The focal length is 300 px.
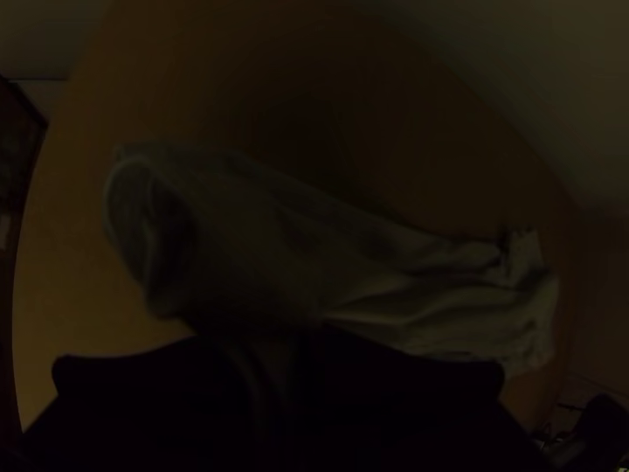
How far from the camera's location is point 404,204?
27.1 cm

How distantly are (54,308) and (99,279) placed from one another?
0.039 m

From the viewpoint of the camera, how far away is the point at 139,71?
6.65 inches

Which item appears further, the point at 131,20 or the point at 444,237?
the point at 444,237

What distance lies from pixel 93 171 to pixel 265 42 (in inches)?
6.89

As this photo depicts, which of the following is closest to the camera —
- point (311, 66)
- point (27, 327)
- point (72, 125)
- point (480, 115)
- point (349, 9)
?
point (27, 327)

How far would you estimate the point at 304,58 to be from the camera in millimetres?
237

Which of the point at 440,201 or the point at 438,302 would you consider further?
the point at 440,201

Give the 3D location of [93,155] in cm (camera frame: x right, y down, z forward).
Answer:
(-14.2, -5.4, 15.3)

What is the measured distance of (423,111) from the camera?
0.305 meters

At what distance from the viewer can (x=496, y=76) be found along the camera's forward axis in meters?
0.369

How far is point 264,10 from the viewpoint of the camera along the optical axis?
22.3 cm

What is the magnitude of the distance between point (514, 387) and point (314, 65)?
0.564m

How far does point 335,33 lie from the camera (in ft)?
0.848

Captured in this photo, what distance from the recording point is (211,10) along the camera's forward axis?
199 millimetres

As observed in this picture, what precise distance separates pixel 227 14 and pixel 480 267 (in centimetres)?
34.8

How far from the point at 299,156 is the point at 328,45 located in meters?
0.131

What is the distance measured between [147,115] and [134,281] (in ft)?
0.370

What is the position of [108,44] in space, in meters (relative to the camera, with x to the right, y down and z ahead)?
(-0.152, -0.151, 0.156)

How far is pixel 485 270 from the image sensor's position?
0.956 feet

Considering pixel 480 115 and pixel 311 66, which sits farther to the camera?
pixel 480 115

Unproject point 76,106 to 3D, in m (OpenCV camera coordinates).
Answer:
(-0.161, -0.092, 0.146)

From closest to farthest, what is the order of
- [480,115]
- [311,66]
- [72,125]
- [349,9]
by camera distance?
[72,125] → [311,66] → [349,9] → [480,115]
